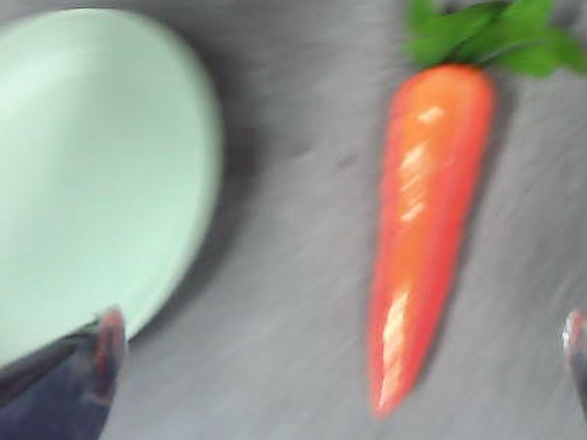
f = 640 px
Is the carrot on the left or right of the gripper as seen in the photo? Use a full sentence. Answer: Horizontally, the carrot is offset from the gripper to the right.
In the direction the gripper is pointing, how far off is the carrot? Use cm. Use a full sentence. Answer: Along the tool axis, the carrot sits beyond the tool tip by 14.0 centimetres.
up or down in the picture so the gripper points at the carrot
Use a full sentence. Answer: Seen from the hand camera, aiming at the carrot calls for a shift up.
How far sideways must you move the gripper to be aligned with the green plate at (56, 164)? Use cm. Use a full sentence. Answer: To line the gripper up with the green plate, it needs to move 15.9 centimetres to the left.
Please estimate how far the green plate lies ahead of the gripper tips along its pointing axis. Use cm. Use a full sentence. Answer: The forward distance from the fingertips along the gripper's pointing direction to the green plate is 22.1 centimetres.
